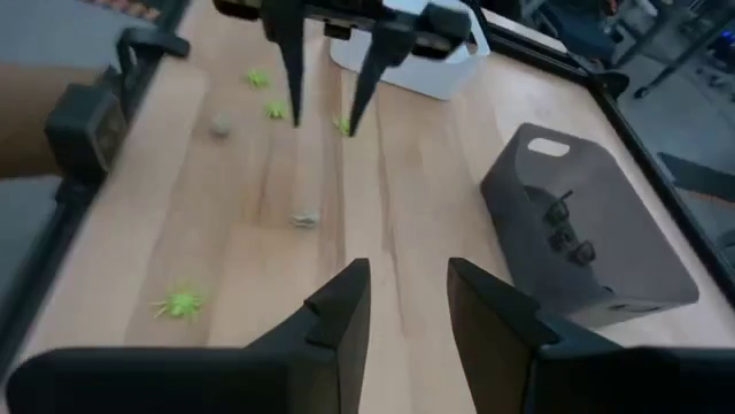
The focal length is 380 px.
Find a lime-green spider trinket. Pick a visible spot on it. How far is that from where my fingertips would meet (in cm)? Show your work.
Where the fingertips would meet: pixel (408, 271), depth ≈ 10.9 cm
Lime-green spider trinket: pixel (182, 304), depth ≈ 24.2 cm
Forward = object depth - fingertip depth = 24.2 - 10.9 = 13.3 cm
Right of the fingertips ≈ -13.4 cm
Down from the fingertips ≈ 4.4 cm
Straight-line distance = sqrt(forward^2 + right^2 + down^2) = sqrt(13.3^2 + (-13.4)^2 + 4.4^2) = 19.4 cm
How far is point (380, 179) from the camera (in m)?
0.38
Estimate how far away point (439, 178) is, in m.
0.42
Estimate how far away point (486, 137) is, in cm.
50.7
